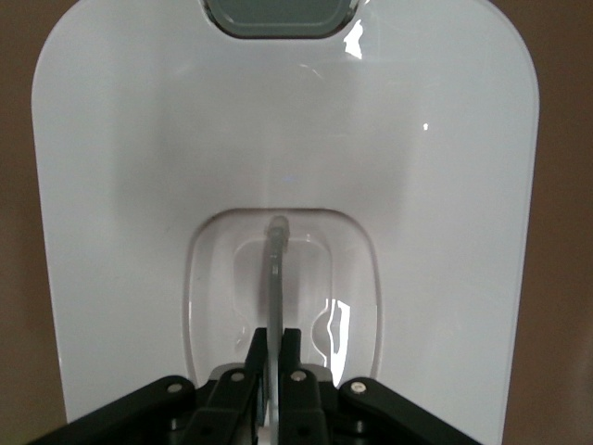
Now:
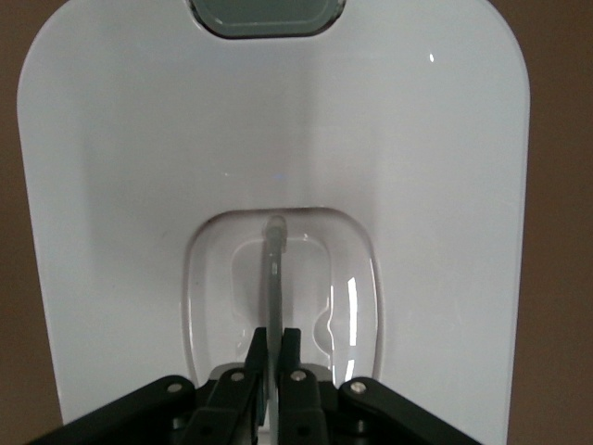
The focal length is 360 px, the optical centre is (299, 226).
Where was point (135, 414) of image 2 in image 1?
on the gripper
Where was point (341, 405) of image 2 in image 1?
on the gripper
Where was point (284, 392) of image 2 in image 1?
on the gripper
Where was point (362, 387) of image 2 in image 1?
on the gripper
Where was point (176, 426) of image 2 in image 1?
on the gripper
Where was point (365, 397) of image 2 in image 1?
on the gripper
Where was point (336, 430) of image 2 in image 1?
on the gripper
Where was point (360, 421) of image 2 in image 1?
on the gripper
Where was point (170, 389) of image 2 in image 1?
on the gripper
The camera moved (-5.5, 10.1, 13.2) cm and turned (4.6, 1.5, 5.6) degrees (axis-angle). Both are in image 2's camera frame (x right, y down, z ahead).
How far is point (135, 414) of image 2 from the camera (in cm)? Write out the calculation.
In image 1: it moves with the camera, so can't triangulate
Depth by eye ≈ 9.7 cm
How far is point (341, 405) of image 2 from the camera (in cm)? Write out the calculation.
In image 1: it moves with the camera, so can't triangulate
Depth by eye ≈ 10.9 cm
